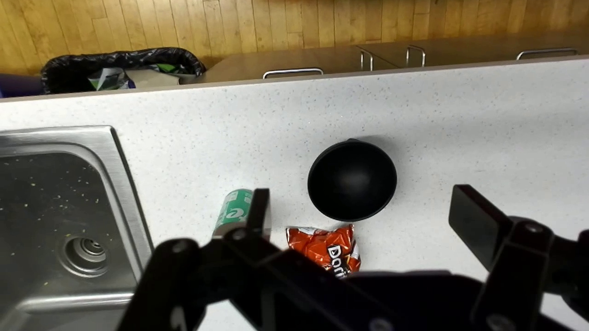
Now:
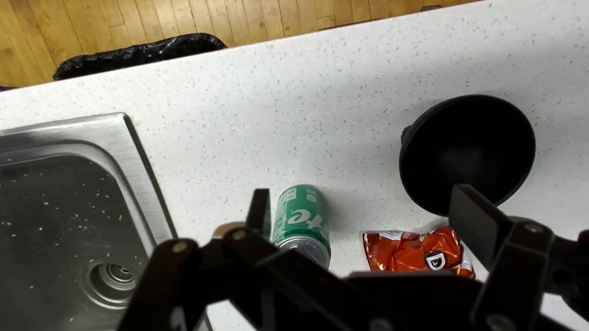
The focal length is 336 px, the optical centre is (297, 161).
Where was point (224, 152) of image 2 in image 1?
[186, 161]
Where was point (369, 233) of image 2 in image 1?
[291, 228]
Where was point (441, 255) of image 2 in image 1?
[338, 247]
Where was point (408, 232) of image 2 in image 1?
[320, 229]
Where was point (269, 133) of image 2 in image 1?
[220, 150]
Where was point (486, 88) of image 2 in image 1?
[375, 133]
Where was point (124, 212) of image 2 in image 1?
[101, 197]
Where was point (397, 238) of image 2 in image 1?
[311, 233]
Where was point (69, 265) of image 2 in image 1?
[48, 238]
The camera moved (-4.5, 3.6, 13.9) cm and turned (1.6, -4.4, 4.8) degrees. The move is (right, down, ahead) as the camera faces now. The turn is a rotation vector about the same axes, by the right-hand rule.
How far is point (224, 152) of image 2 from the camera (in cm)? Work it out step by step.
Same point in image 1: (186, 161)
Lens distortion: small
Without the rotation = (186, 161) rotated by (-1.6, 4.4, -4.8) degrees = (215, 178)
Disparity in y = 178 - 152 = 26 px
Pixels from centre = 178 - 161 = 17 px
Depth = (focal length * move down - pixels from centre * move ahead) / disparity = (336 * 3.6 - 17 * 13.9) / 26 = (1209.6 - 236.3) / 26 = 973.3 / 26 = 37.4 cm
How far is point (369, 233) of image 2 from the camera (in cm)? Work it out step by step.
Same point in image 1: (291, 228)
Lens distortion: small
Without the rotation = (291, 228) rotated by (-1.6, 4.4, -4.8) degrees = (323, 237)
Disparity in x = 323 - 369 = -46 px
Pixels from centre = 323 - 297 = 26 px
Depth = (focal length * move right - pixels from centre * move ahead) / disparity = (336 * (-4.5) - 26 * 13.9) / (-46) = (-1512 - 361.4) / (-46) = -1873.4 / (-46) = 40.7 cm
